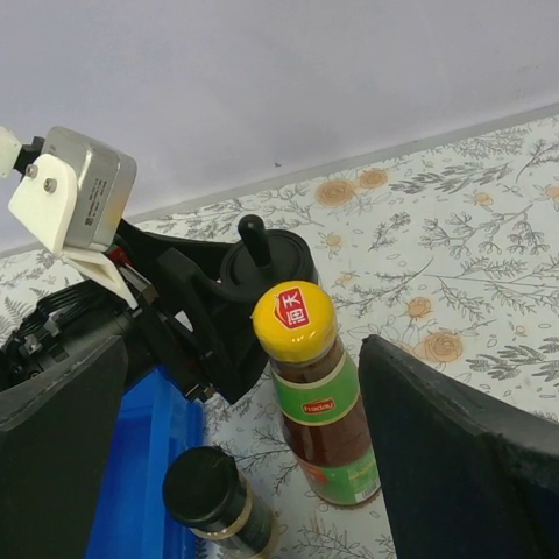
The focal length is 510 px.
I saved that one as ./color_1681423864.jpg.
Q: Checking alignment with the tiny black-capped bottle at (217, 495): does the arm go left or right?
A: left
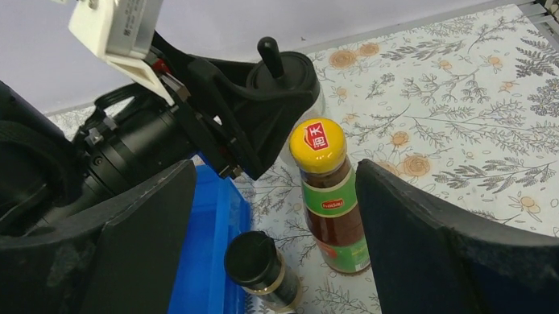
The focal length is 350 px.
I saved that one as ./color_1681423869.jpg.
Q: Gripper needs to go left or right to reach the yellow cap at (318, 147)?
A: right
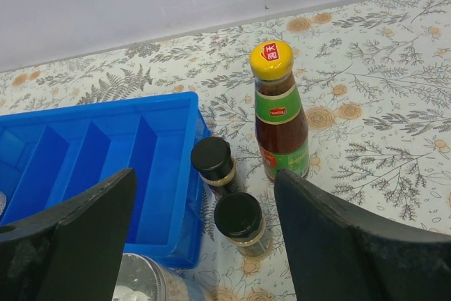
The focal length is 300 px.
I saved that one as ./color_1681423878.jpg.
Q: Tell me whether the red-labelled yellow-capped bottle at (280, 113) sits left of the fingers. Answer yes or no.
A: no
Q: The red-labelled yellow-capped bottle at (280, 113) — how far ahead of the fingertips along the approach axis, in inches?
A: 3.9 inches
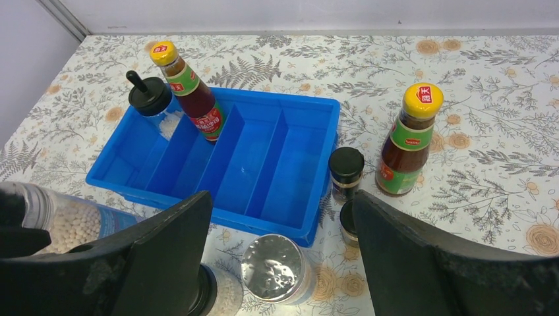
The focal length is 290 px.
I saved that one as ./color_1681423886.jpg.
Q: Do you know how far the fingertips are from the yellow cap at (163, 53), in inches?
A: 11.2 inches
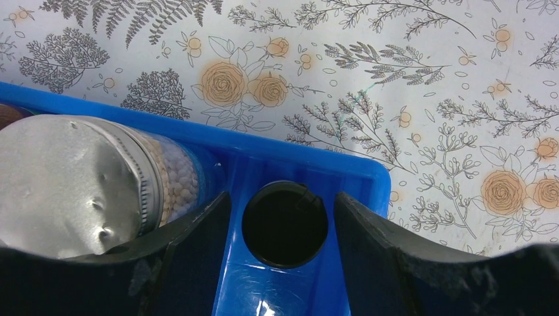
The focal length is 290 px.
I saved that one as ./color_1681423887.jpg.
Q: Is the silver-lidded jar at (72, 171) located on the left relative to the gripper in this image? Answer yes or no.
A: yes
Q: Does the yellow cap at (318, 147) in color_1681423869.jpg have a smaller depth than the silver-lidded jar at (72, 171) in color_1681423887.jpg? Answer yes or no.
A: no
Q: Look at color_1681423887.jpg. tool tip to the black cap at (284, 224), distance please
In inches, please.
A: 0.8 inches
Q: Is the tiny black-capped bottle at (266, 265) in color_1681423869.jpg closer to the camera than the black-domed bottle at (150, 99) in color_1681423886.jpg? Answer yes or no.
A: yes
